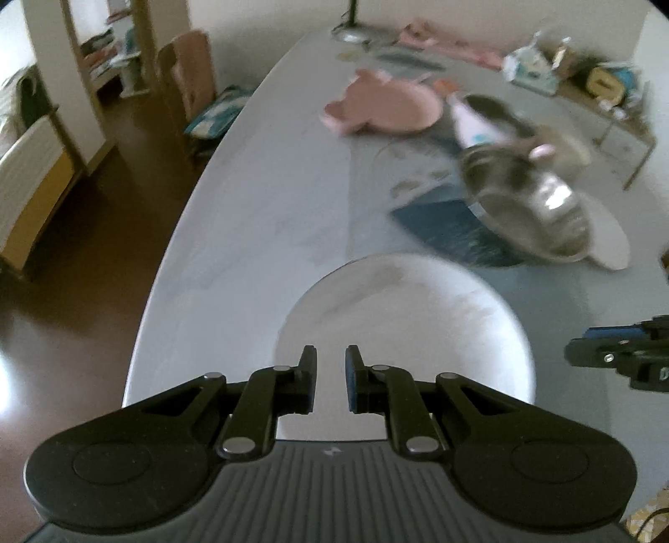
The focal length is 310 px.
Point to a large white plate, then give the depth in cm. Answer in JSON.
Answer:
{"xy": [402, 326], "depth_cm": 25.6}

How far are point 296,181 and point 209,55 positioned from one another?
3.196 feet

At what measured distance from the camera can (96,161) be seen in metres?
1.518

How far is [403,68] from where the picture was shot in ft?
2.019

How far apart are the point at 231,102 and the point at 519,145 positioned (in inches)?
37.56

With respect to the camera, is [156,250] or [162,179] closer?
[156,250]

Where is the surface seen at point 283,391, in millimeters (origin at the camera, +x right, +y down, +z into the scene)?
(-15, 36, 92)

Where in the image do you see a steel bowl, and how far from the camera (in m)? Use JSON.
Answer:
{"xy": [531, 209], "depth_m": 0.364}

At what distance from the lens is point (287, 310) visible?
0.272 metres

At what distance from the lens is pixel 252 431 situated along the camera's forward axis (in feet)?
0.209

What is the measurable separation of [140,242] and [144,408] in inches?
56.38

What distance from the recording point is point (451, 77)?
2.024 ft

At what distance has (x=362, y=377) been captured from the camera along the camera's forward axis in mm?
100

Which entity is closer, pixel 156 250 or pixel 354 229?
pixel 354 229

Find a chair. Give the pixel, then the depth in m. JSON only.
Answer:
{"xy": [188, 75], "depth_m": 0.841}

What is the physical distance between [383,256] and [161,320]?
211 mm

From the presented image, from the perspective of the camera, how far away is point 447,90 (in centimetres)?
52.9

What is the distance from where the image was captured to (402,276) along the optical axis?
0.264m

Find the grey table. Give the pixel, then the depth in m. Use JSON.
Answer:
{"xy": [272, 188], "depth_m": 0.356}

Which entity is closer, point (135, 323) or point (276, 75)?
point (276, 75)

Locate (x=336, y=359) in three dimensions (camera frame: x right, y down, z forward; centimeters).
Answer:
(0.4, 6.5, 23.8)
